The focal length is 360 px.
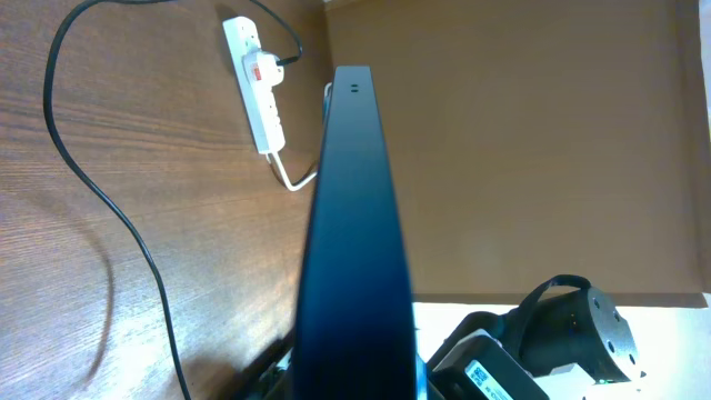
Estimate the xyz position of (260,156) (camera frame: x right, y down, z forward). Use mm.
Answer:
(-157, -72, 590)

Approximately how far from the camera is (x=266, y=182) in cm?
59.6

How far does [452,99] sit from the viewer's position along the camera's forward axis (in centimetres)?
87.6

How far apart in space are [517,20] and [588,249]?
0.544 m

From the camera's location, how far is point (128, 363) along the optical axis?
0.335 metres

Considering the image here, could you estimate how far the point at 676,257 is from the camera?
76.2 centimetres

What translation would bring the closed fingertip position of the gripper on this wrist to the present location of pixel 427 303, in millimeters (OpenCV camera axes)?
(183, 233, 833)

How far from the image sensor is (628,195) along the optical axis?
776 millimetres

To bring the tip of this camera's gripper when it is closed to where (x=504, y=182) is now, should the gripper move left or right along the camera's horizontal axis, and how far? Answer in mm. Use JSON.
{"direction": "right", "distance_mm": 354}

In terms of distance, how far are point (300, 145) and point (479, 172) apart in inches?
17.18

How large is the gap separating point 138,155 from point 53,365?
198 mm

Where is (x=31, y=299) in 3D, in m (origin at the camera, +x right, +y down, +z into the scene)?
(-0.245, 0.075, 0.269)

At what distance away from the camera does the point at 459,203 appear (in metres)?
0.899

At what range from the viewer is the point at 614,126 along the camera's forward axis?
2.524 ft

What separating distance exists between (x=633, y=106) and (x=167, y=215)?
35.36 inches

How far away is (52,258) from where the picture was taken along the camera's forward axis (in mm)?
285

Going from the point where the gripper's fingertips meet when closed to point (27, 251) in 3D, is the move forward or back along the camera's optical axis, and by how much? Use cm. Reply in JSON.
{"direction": "forward", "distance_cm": 17.4}

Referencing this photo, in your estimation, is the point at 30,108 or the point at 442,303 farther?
the point at 442,303

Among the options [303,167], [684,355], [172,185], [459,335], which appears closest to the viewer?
[459,335]

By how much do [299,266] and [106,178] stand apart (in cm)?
38.8

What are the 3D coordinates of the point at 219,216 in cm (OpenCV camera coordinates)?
(-18.2, 2.1, 47.9)

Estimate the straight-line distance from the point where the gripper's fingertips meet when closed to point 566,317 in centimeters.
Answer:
19.3

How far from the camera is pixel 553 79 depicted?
79.7cm

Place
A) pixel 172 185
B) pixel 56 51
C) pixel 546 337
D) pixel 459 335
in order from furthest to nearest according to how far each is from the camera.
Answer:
pixel 172 185 > pixel 56 51 > pixel 459 335 > pixel 546 337

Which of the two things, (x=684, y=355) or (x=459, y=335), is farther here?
(x=684, y=355)

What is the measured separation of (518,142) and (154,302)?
785 mm

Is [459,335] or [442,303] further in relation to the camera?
[442,303]
